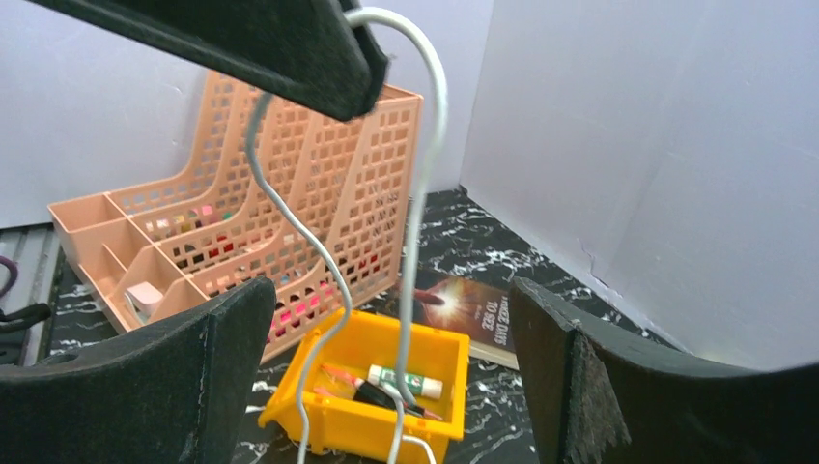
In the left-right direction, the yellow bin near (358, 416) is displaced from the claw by three centimetres to the left.
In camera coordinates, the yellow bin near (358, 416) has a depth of thirty-five centimetres.
